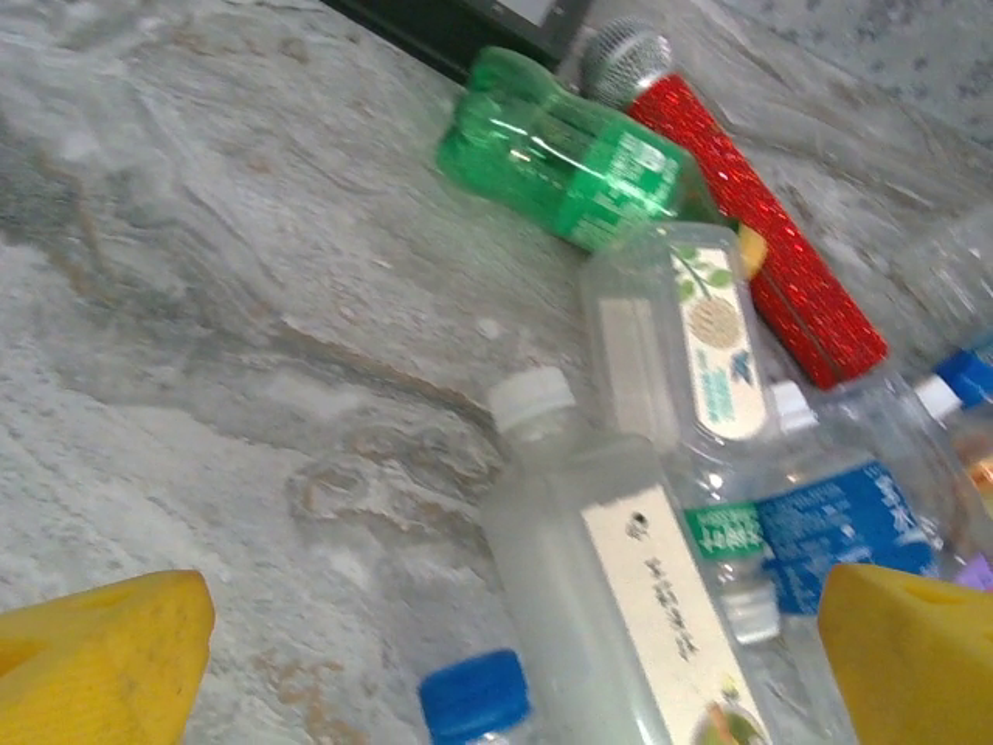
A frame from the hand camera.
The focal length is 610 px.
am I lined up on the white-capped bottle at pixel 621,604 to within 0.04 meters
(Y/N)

N

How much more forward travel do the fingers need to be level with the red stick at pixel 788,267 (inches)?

9.3

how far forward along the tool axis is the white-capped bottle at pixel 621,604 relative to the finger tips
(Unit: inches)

2.5

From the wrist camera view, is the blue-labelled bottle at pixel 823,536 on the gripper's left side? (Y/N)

N

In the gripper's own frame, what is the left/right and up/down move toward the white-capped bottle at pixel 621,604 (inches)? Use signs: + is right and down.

(1.3, 2.7)

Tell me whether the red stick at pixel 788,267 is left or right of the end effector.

right

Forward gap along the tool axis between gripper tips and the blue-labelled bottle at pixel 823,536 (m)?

0.111

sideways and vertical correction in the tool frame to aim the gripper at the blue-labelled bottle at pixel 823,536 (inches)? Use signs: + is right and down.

(4.6, 3.2)

